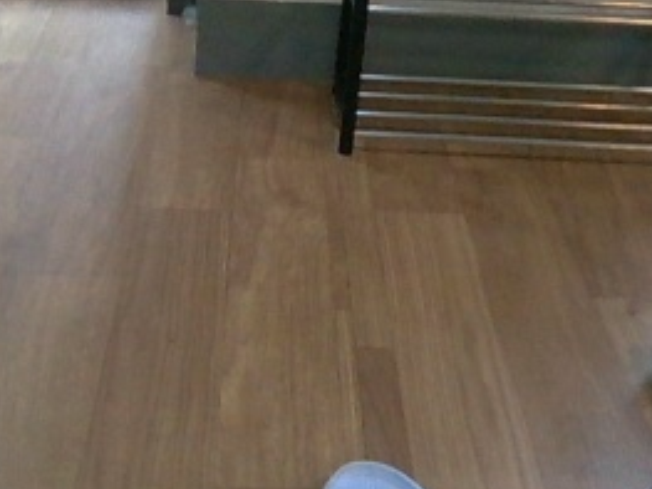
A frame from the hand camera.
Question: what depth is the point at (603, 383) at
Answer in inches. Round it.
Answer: 35 inches

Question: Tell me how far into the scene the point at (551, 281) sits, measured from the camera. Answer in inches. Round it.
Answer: 39 inches

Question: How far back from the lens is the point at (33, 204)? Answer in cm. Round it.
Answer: 108 centimeters

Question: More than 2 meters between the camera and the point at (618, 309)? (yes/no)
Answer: no

